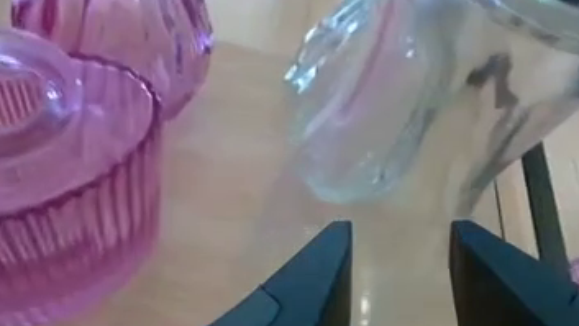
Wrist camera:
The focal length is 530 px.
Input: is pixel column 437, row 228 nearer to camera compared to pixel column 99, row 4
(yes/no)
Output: no
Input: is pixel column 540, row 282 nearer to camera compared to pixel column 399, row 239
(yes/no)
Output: yes
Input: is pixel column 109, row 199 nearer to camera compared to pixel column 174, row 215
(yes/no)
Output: yes
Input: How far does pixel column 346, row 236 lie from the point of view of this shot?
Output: 0.097 m
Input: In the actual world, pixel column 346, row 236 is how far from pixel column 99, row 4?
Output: 0.109 m
